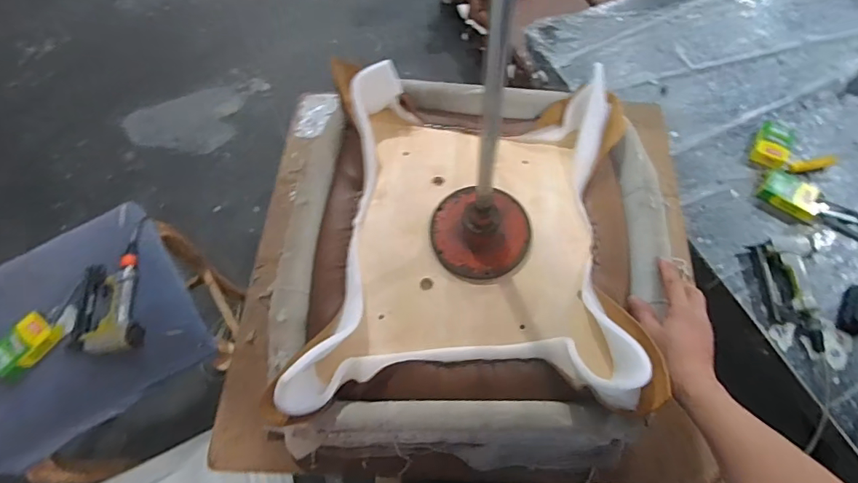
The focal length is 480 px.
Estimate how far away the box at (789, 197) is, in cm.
114.0
